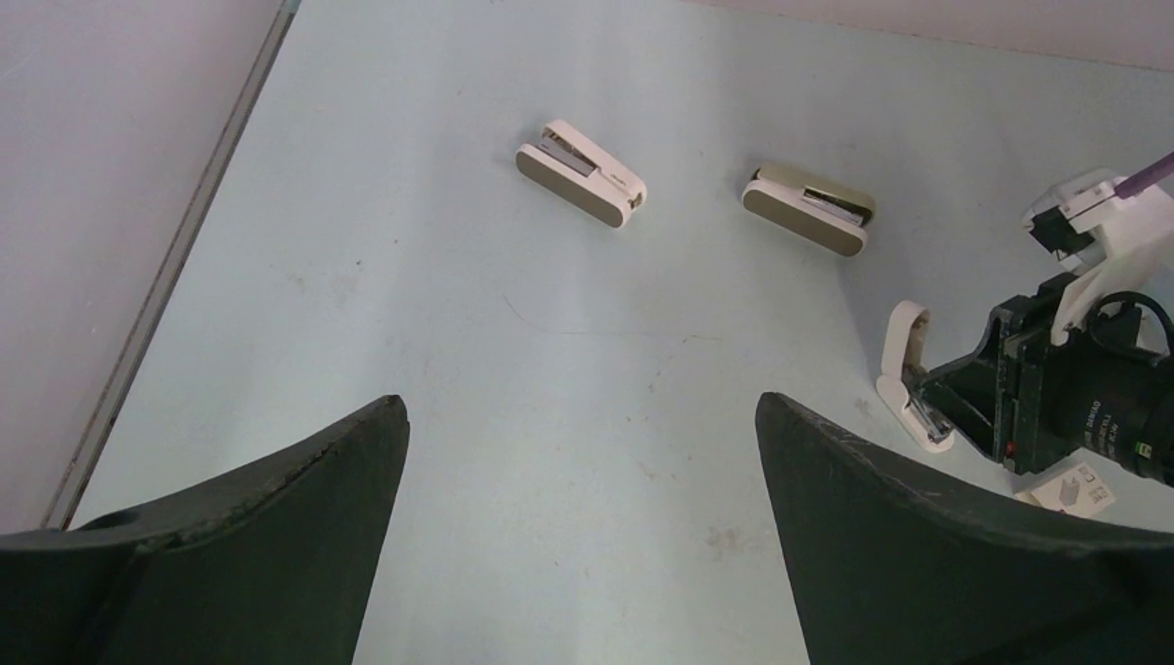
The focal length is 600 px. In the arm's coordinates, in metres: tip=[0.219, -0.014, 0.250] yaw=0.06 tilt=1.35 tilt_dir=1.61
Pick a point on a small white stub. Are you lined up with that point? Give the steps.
Small white stub: pixel (1073, 492)
Going straight down, the gripper lands at: (550, 540)
Error right in the image ≈ 0.356 m
Error up in the image ≈ 0.032 m
Image right, in the arm's axes = (cos(yaw), sin(yaw)) = (cos(0.06), sin(0.06)) = (0.998, 0.060)
Image up, in the arm's axes = (-sin(yaw), cos(yaw)) = (-0.060, 0.998)
Move = error right * image right + error up * image up = 0.356 * (0.998, 0.060) + 0.032 * (-0.060, 0.998) = (0.353, 0.053) m
New position = tip + move = (0.219, -0.014) + (0.353, 0.053) = (0.572, 0.039) m
Distance to move = sqrt(0.353^2 + 0.053^2) = 0.357 m
Lined up (within 0.02 m)? 0.357 >= 0.02, so no
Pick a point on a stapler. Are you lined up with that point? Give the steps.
Stapler: pixel (568, 165)
Going straight down, the gripper lands at: (550, 540)
Error right in the image ≈ 0.006 m
Error up in the image ≈ 0.279 m
Image right, in the arm's axes = (cos(yaw), sin(yaw)) = (cos(0.06), sin(0.06)) = (0.998, 0.060)
Image up, in the arm's axes = (-sin(yaw), cos(yaw)) = (-0.060, 0.998)
Move = error right * image right + error up * image up = 0.006 * (0.998, 0.060) + 0.279 * (-0.060, 0.998) = (-0.011, 0.279) m
New position = tip + move = (0.219, -0.014) + (-0.011, 0.279) = (0.208, 0.265) m
Distance to move = sqrt((-0.011)^2 + 0.279^2) = 0.279 m
Lined up (within 0.02 m)? 0.279 >= 0.02, so no
